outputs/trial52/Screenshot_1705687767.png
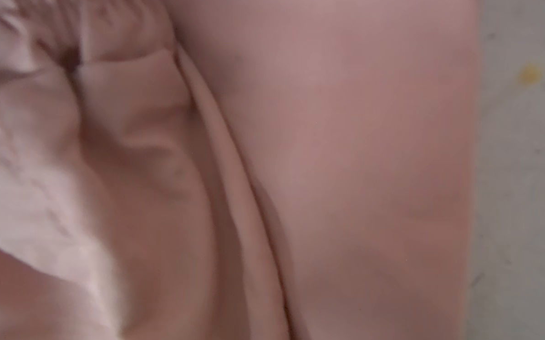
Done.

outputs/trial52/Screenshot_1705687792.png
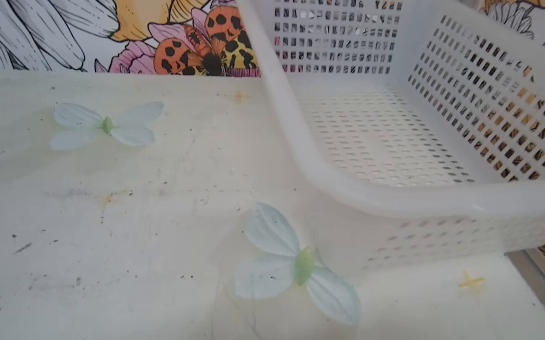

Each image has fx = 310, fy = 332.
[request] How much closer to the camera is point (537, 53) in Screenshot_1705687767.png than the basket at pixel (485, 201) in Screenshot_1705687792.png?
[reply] 0.050m.
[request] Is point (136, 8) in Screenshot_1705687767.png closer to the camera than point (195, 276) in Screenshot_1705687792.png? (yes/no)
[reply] Yes.
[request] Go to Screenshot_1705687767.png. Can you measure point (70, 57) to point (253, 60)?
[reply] ~0.037m.
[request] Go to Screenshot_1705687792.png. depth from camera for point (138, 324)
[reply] ~0.176m.
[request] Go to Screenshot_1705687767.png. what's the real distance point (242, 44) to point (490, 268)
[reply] ~0.084m.
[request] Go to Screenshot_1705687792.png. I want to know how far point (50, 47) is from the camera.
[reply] ~0.408m.
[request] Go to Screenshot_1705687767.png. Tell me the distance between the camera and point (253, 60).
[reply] ~0.078m.
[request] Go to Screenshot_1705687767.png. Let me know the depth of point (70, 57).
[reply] ~0.067m.
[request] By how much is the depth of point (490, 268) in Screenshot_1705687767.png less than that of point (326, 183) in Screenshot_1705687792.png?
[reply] 0.047m.
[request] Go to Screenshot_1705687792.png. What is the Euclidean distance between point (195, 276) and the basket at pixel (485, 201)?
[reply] ~0.169m.
